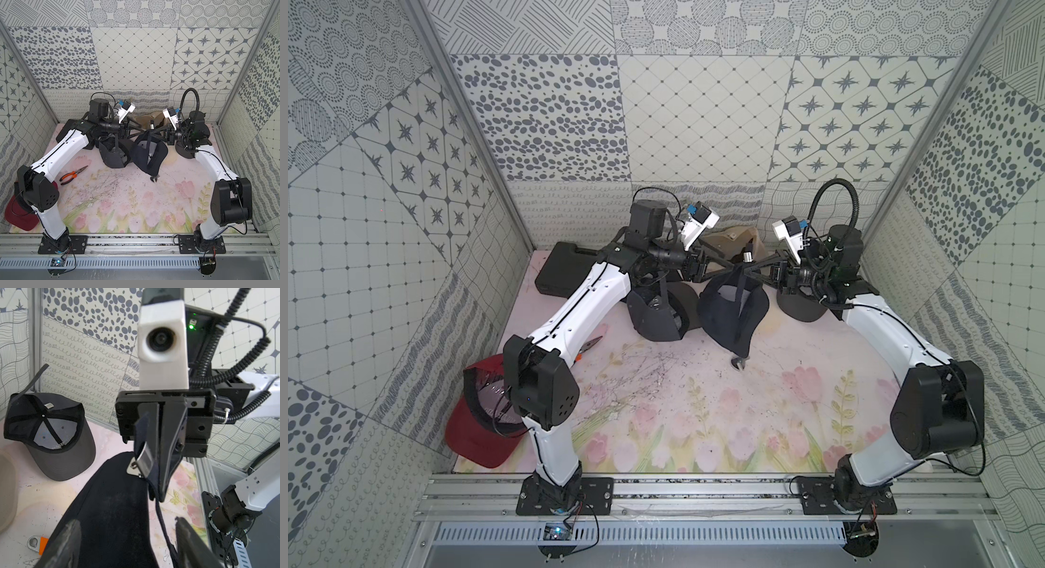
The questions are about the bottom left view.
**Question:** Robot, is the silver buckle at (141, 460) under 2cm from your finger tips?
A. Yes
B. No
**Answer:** B.

